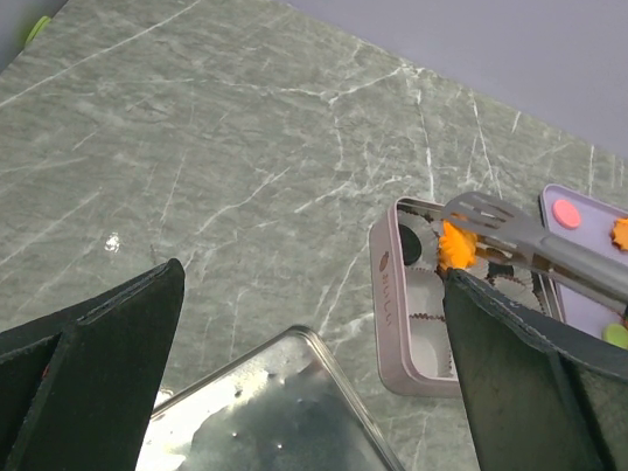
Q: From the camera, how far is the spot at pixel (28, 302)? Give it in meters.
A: About 0.353 m
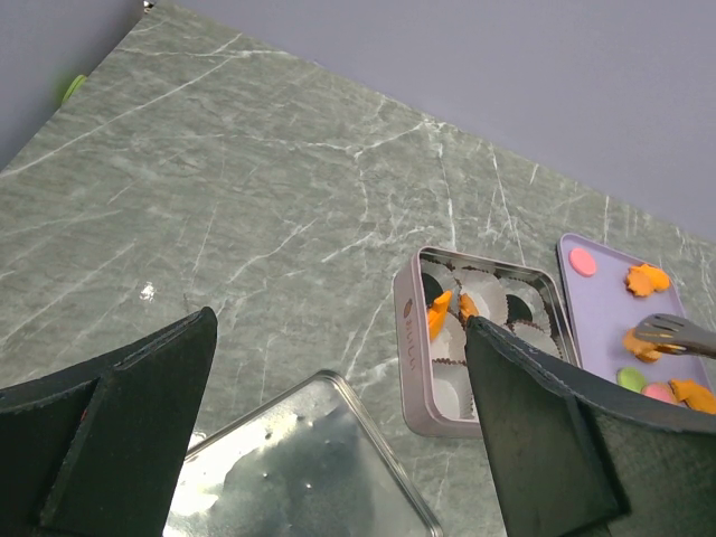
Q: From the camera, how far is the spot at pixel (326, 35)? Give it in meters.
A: About 0.619 m
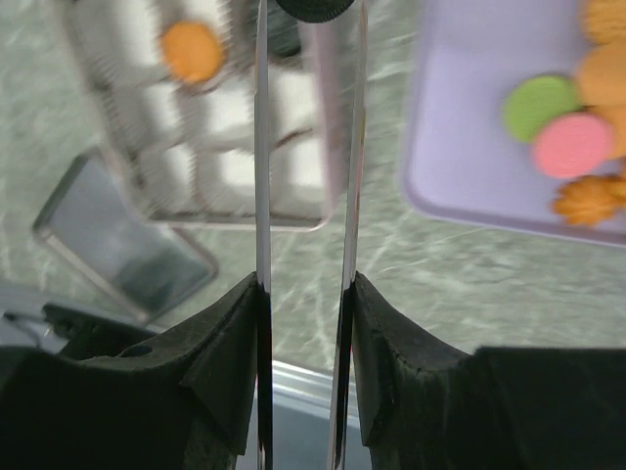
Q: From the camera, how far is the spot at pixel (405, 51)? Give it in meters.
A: About 0.262 m
